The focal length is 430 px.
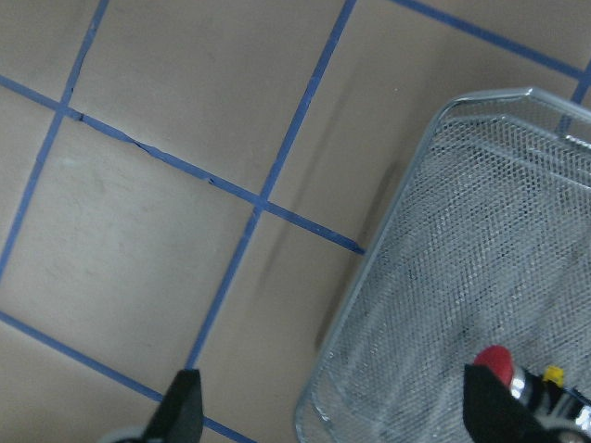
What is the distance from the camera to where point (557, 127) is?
0.40 meters

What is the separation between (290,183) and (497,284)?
22.0cm

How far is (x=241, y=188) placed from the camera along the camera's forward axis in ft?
1.45

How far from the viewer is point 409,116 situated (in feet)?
1.38

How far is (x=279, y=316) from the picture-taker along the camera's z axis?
17.51 inches

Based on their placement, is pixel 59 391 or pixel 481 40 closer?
pixel 481 40

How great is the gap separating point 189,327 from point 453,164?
0.31 meters

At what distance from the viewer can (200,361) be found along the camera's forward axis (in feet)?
1.50

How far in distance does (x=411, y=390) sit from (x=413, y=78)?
30.3 centimetres

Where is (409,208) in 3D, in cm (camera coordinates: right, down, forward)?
(10.9, -1.3, 41.1)

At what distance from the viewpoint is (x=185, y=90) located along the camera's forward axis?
0.44 metres

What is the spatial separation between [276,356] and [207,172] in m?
0.20

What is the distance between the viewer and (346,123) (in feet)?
1.40

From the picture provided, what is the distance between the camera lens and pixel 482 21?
1.334 feet

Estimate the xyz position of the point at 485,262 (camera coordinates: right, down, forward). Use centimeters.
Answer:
(17.9, 3.9, 40.5)

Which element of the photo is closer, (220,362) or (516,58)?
(516,58)

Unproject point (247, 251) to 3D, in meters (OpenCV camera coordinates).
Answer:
(-0.050, 0.031, 0.445)

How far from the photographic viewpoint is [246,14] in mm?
433

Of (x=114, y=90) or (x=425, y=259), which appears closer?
(x=425, y=259)

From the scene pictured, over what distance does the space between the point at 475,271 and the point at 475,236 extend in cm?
3.3

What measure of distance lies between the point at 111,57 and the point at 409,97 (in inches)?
12.16
